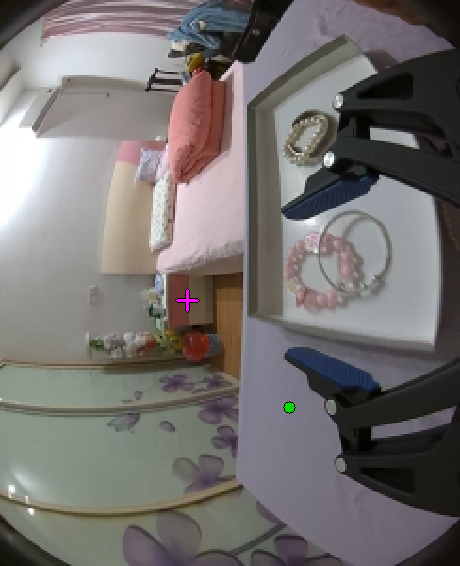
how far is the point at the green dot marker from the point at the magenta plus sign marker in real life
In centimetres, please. about 170 cm
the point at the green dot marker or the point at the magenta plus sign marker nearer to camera the point at the green dot marker
